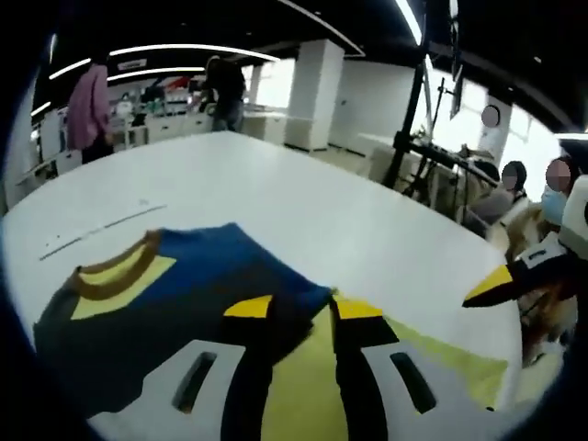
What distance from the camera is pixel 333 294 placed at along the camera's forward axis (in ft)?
0.56

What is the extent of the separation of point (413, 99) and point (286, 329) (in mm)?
694

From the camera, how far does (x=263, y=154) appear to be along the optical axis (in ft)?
1.78

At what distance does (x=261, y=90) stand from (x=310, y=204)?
18.758 feet

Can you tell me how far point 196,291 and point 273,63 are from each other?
233.05 inches

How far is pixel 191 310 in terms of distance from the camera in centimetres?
12.5

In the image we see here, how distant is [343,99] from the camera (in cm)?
416.4

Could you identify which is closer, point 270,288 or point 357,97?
point 270,288

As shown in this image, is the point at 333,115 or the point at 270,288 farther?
the point at 333,115

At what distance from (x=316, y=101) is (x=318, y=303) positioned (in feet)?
14.12

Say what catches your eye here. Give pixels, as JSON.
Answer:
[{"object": "grey sleeve", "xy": [138, 344]}]

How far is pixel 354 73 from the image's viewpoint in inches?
147.77

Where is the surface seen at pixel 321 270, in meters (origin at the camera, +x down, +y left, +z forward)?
(0.057, -0.019, 0.198)

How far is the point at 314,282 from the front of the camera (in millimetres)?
183

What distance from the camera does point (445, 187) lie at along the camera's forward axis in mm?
1483

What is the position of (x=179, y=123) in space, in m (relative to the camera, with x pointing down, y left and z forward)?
(-1.007, 1.341, 1.643)

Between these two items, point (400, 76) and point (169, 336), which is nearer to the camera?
point (169, 336)

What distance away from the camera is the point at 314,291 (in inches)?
6.45
